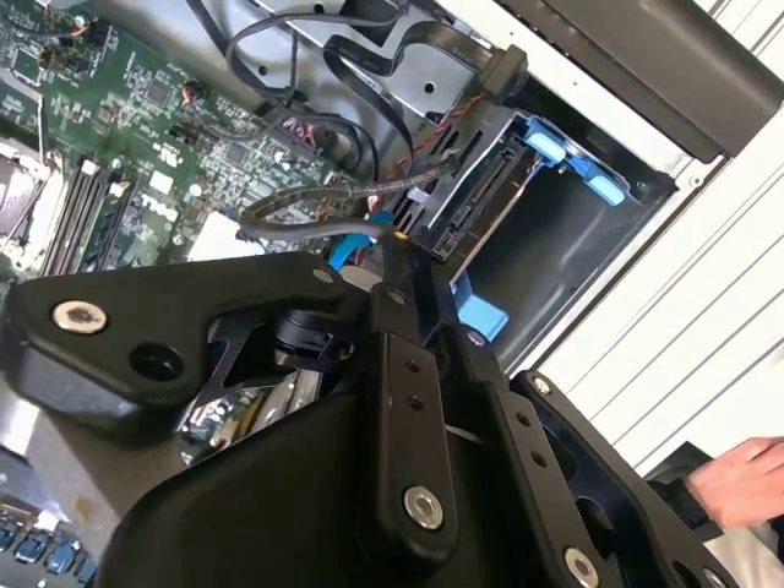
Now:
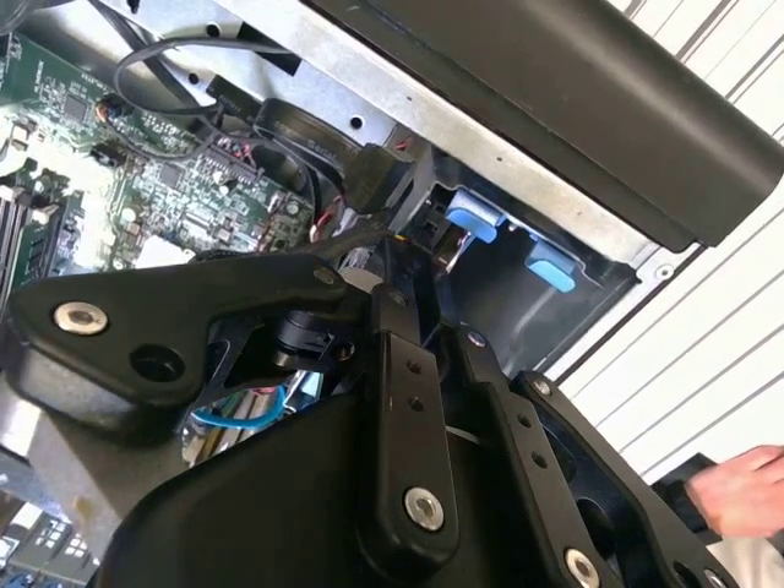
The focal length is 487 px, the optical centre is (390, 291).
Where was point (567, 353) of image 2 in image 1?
[618, 256]
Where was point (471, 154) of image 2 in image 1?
[552, 79]
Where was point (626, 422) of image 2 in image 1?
[636, 397]
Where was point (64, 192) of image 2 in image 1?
[137, 170]
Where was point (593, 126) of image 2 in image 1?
[645, 57]
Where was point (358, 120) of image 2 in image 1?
[431, 86]
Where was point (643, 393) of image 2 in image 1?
[651, 368]
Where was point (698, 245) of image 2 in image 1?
[722, 157]
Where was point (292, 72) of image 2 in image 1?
[380, 44]
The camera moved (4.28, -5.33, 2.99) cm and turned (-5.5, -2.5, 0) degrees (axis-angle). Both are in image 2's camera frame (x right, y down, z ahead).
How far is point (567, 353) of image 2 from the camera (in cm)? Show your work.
Match in image 1: (618, 256)
Lens distortion: small
With the camera's turn undone = (618, 256) rotated by (5.5, 2.5, 0) degrees = (647, 207)
Disparity in y = 207 - 353 = -146 px
Pixels from centre = 207 - 291 = -84 px
Depth = (focal length · move down - pixels from centre · move ahead) / disparity = (487 · (-5.33) - (-84) · 2.99) / (-146) = (-2595.71 - (-251.16)) / (-146) = -2344.55 / (-146) = 16.1 cm
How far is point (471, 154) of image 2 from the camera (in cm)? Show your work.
Match in image 1: (552, 79)
Lens distortion: small
With the camera's turn undone = (552, 79) rotated by (5.5, 2.5, 0) degrees = (585, 17)
Disparity in y = 17 - 154 = -137 px
Pixels from centre = 17 - 291 = -274 px
Depth = (focal length · move down - pixels from centre · move ahead) / disparity = (487 · (-5.33) - (-274) · 2.99) / (-137) = (-2595.71 - (-819.26)) / (-137) = -1776.45 / (-137) = 13.0 cm
